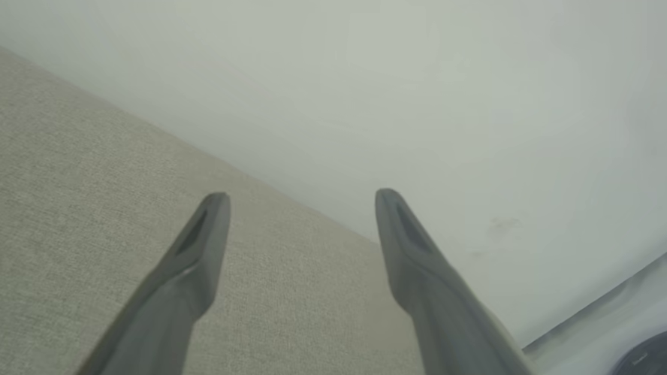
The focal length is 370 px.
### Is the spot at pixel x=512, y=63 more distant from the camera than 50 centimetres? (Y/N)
Y

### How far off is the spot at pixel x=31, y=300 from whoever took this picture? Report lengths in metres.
0.197 metres

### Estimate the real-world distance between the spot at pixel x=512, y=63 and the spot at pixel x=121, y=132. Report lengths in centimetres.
63.9 centimetres

